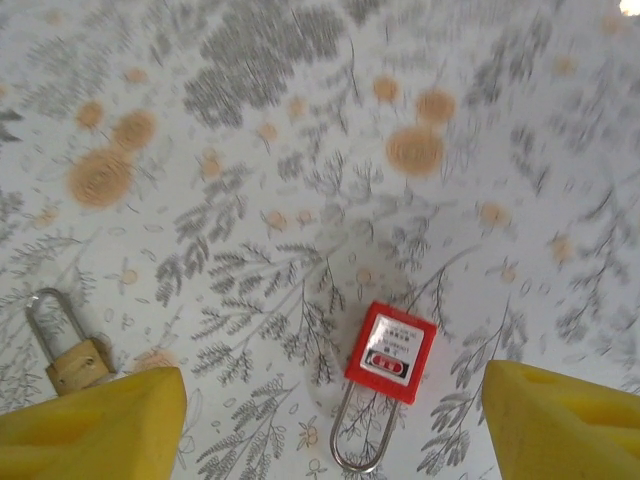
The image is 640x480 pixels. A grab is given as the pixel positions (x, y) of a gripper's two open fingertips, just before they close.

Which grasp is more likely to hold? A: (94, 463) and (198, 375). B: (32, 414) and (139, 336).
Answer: B

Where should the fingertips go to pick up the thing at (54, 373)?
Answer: [[31, 362], [102, 311]]

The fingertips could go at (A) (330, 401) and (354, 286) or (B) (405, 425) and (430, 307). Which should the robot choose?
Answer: B

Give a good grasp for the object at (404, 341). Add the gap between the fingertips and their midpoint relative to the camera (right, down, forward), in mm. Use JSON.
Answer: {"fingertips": [[338, 331], [439, 374]], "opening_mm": 61, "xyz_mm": [37, 64, 224]}

